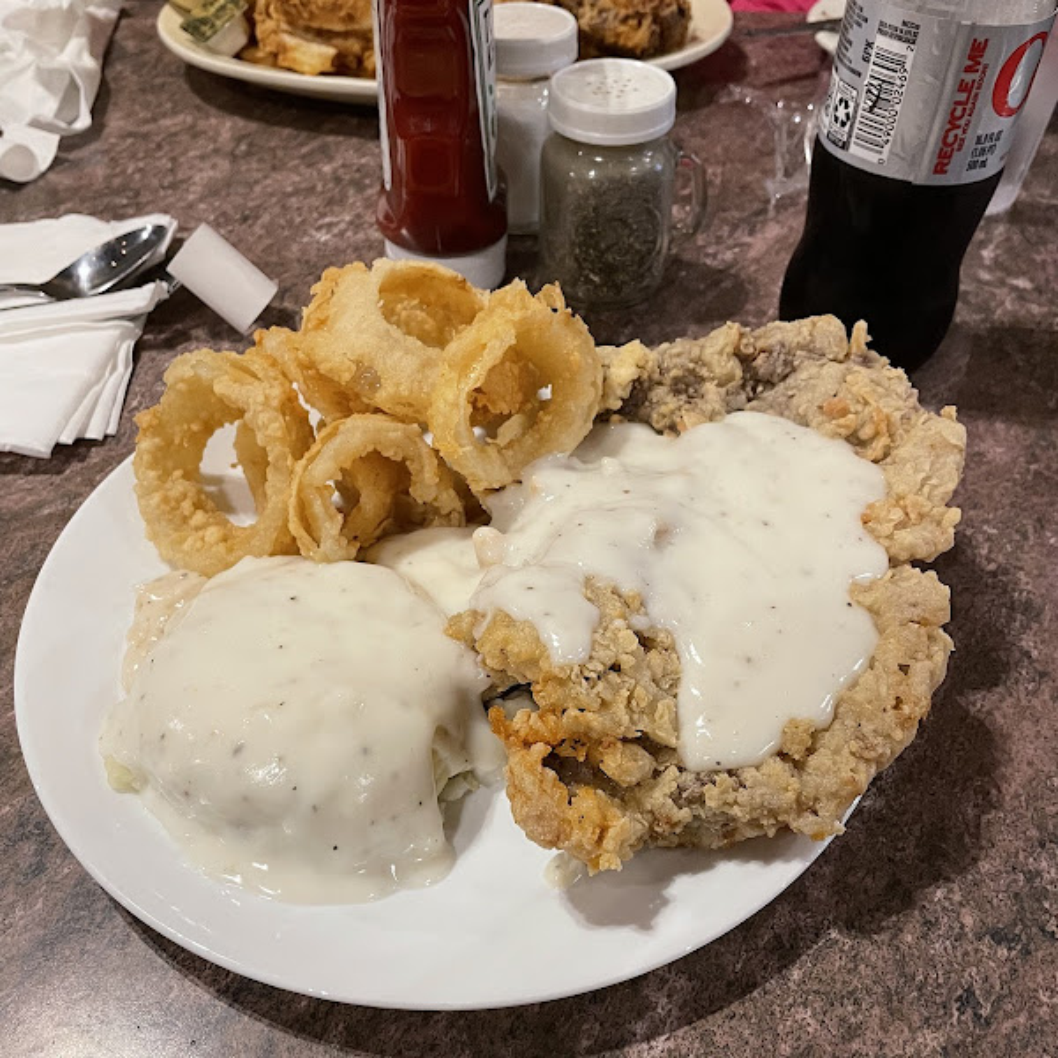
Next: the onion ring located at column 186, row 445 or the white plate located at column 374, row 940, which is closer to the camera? the white plate
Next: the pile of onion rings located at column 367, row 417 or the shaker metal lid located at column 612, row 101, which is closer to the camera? the pile of onion rings
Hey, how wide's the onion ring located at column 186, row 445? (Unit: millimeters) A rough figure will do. 49 mm
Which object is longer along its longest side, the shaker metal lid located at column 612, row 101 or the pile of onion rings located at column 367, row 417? the pile of onion rings
